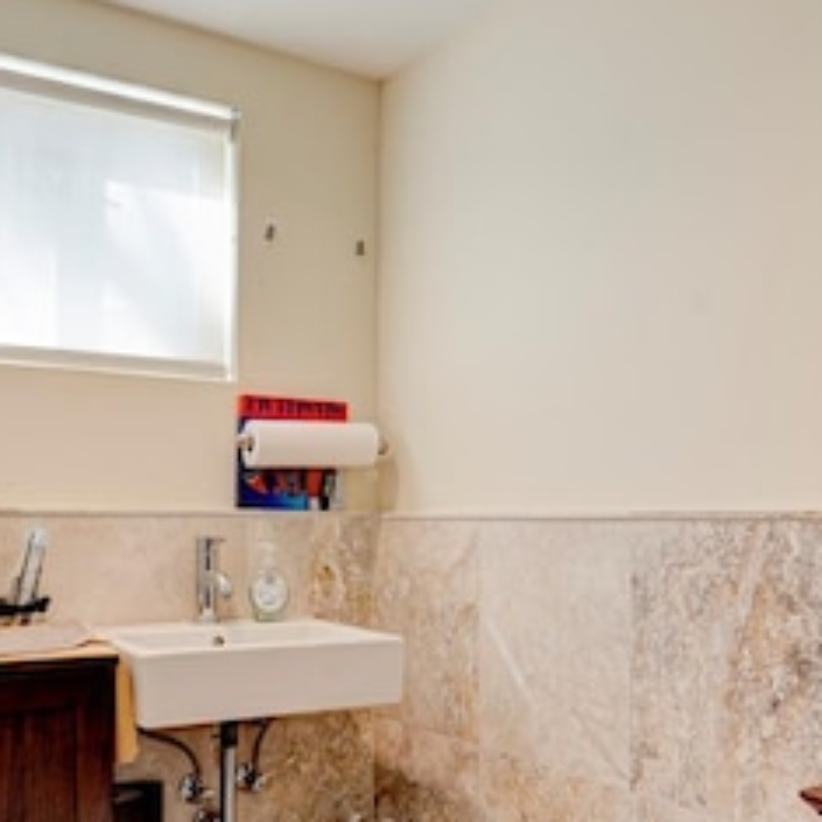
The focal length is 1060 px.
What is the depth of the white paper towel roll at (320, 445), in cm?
272.2
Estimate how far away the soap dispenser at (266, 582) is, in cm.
277.0
